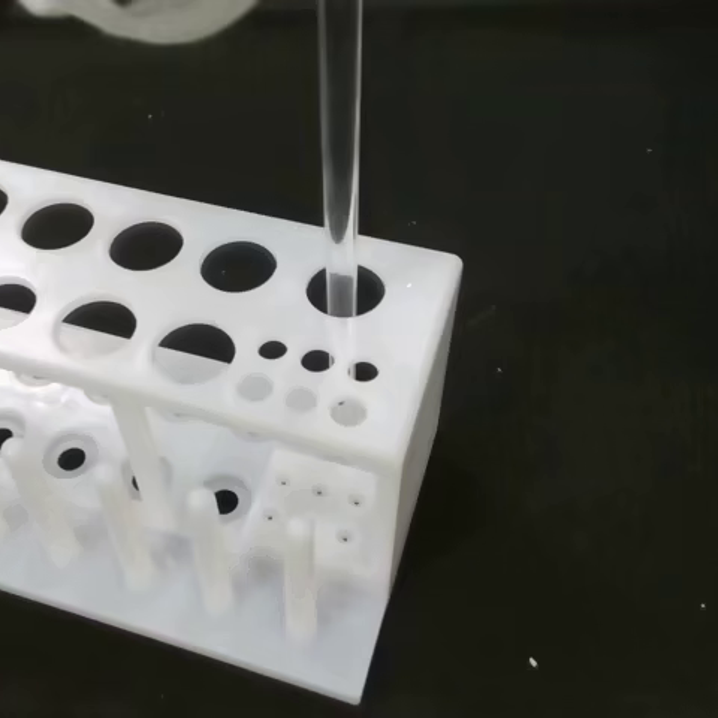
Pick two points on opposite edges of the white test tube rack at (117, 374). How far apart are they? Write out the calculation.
Actual size ≈ 13.2 cm
Opposite edges: (48, 604), (134, 191)
Apparent size = √((134 − 48)² + (604 − 191)²) = 422 px
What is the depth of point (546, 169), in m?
0.402
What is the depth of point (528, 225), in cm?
38.2
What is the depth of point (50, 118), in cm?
43.9
